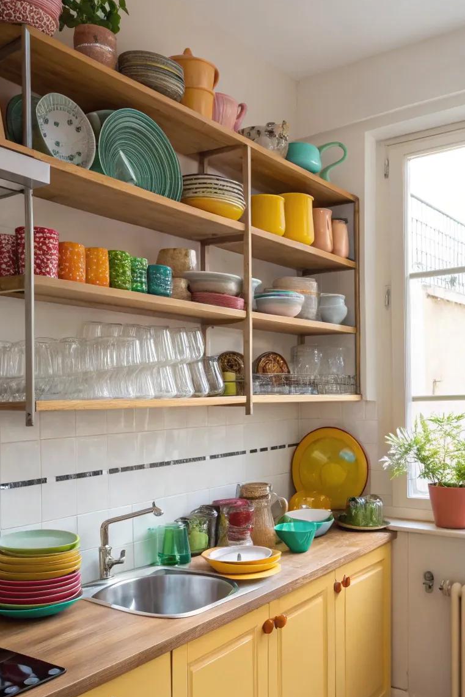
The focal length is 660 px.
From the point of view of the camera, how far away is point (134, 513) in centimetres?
206

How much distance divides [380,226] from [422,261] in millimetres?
271

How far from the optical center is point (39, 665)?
1.35 meters

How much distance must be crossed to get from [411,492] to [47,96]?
213 centimetres

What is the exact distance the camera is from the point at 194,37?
2648mm

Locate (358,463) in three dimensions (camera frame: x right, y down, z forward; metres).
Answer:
(0.57, 0.52, 2.96)

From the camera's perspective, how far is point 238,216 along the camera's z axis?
2.34 meters

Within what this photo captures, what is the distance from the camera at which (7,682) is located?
4.18 feet

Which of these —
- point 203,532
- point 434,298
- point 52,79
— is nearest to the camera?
point 52,79

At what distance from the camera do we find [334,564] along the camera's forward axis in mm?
2258

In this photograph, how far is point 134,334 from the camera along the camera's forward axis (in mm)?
1982

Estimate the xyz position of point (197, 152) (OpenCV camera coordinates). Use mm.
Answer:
(-127, -719, 2497)

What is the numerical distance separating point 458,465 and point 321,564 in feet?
2.51

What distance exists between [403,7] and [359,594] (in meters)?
2.26

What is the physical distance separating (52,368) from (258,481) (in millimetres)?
1330

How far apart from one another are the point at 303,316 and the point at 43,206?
116 centimetres

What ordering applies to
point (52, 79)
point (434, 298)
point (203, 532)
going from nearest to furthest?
point (52, 79)
point (203, 532)
point (434, 298)

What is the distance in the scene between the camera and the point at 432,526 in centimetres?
270

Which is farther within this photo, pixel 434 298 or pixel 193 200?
pixel 434 298

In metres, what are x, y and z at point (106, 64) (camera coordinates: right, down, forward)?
(-0.35, -0.79, 1.93)

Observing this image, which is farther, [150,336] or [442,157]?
[442,157]

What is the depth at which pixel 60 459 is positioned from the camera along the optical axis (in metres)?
1.99

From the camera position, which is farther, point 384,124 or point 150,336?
point 384,124
